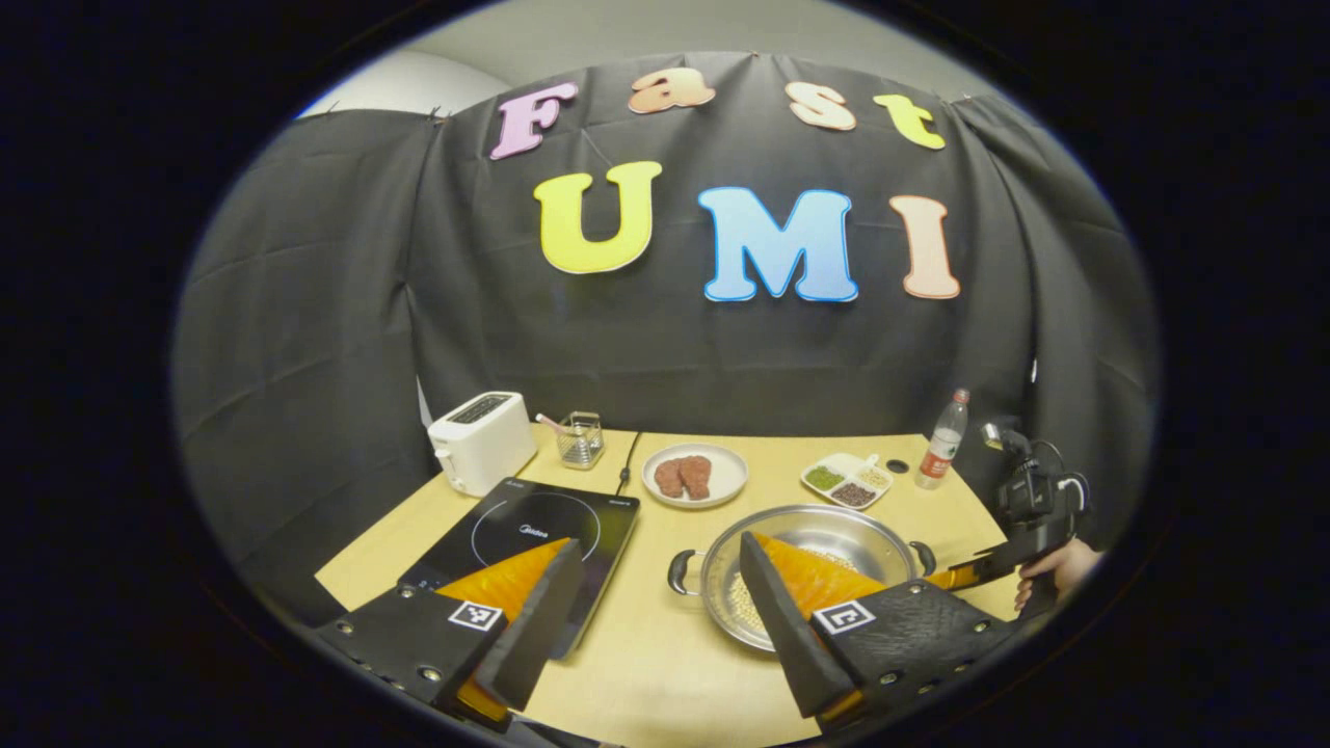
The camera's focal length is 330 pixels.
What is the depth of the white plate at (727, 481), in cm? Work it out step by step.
True span ≈ 21.9 cm
Edges: (641, 476), (747, 476)
Span in pixels = 747 - 641 = 106 px
Distance from the camera = focal length * true span / span in pixels = 330 * 21.9 / 106 = 68.2 cm
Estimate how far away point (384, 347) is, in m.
0.806
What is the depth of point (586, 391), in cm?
92.4
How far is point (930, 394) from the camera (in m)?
0.744
